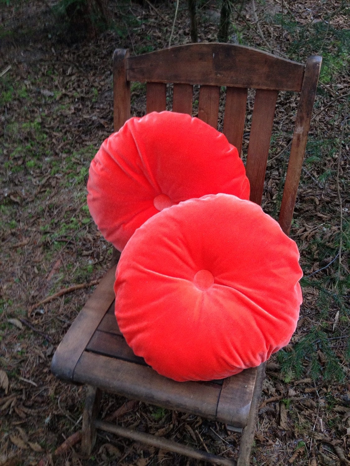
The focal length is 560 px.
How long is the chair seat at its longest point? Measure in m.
0.39m
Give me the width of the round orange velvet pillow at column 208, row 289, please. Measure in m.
0.35m
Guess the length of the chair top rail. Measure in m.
0.39m
